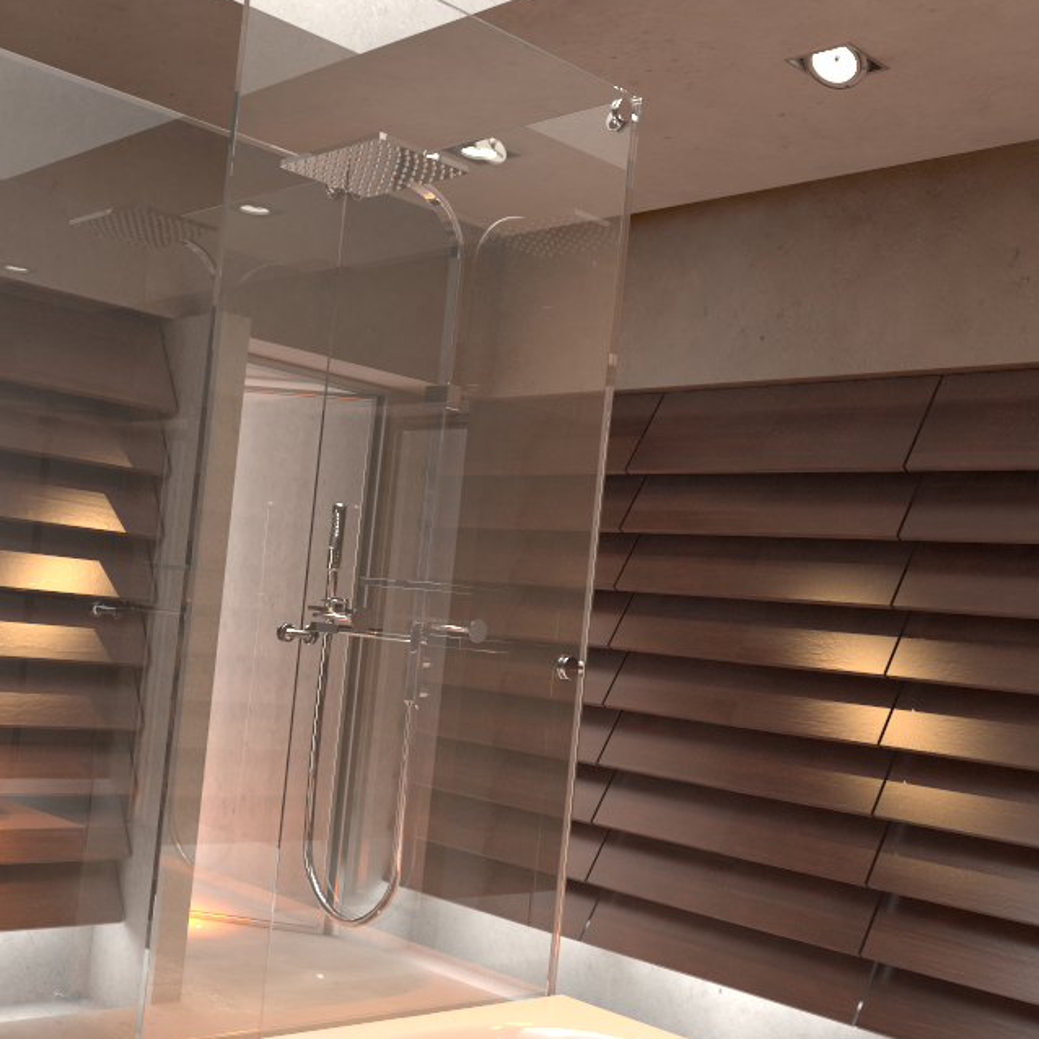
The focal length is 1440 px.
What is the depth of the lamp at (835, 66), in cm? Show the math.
Edge pixels: (786, 59), (885, 69)
Real span ≈ 22.3 cm
Span in pixels = √((885 − 786)² + (69 − 59)²) = 100 px
Depth = focal length × real span ÷ span in pixels = 1440 × 22.3 ÷ 100 = 321.1 cm
